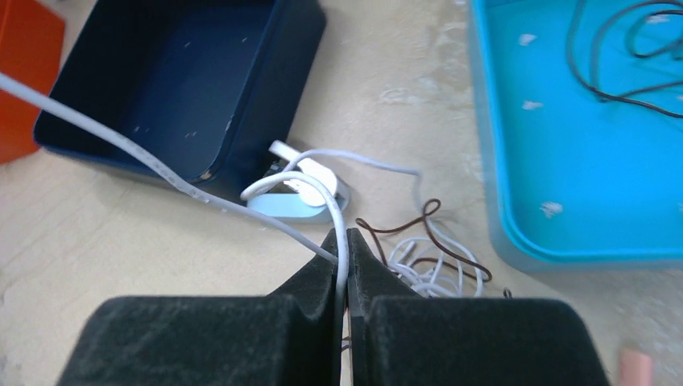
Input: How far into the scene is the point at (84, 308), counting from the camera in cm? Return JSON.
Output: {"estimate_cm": 27.8}
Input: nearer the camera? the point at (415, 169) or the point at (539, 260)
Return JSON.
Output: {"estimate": "point at (539, 260)"}
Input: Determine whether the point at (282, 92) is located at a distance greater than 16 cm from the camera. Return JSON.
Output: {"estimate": true}
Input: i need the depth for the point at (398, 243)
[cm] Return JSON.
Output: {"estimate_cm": 22.0}
